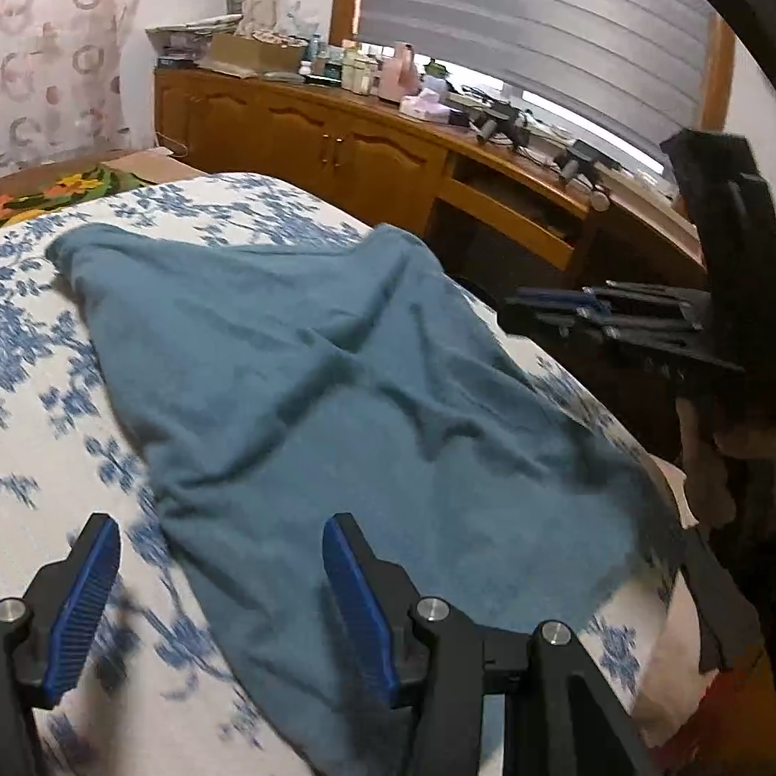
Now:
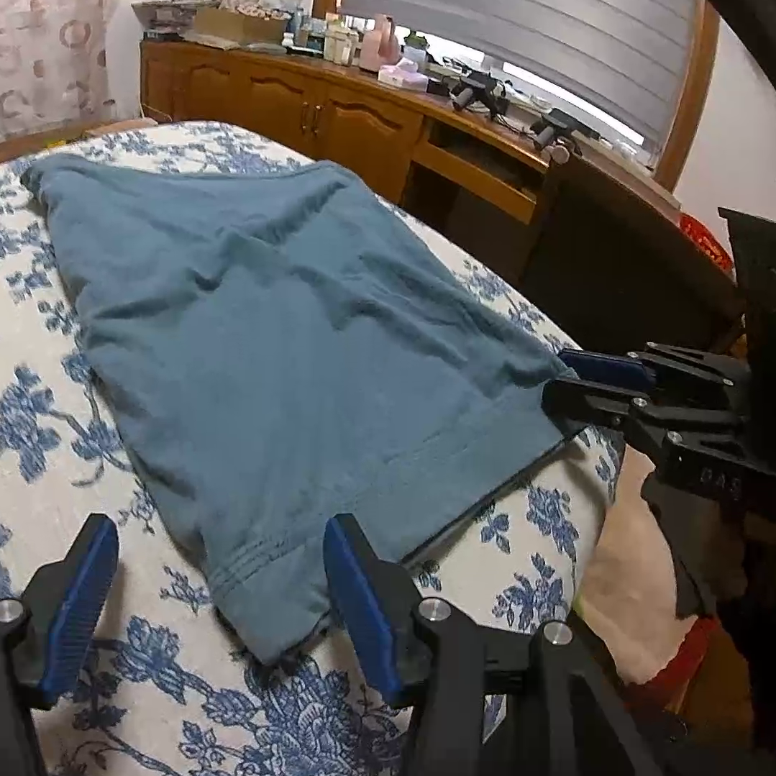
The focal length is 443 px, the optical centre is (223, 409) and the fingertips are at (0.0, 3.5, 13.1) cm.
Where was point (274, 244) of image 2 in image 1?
[353, 351]
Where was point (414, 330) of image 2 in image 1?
[501, 447]
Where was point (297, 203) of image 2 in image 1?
[374, 294]
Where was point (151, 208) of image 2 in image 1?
[210, 302]
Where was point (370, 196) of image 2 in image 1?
[440, 275]
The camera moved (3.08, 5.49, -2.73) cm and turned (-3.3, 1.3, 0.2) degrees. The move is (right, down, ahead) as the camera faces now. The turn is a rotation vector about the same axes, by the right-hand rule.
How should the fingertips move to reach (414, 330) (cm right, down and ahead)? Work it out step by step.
Match in image 1: (501, 447)
Lens distortion: too large to triangulate
Depth by eye ≈ 19.3 cm
Right of the camera ≈ 9.0 cm
Down from the camera ≈ -3.7 cm
From the fingertips = (right, down, depth) - fingertips = (9.0, -3.7, 19.3) - (0.0, 3.5, 13.1) = (9.0, -7.2, 6.2) cm
Between the fingers? no
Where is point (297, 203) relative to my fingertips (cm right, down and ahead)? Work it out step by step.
Match in image 1: (374, 294)
Lens distortion: too large to triangulate
Depth by eye ≈ 26.0 cm
Right of the camera ≈ 4.7 cm
Down from the camera ≈ -13.2 cm
From the fingertips = (right, down, depth) - fingertips = (4.7, -13.2, 26.0) - (0.0, 3.5, 13.1) = (4.7, -16.7, 12.9) cm
Between the fingers? no
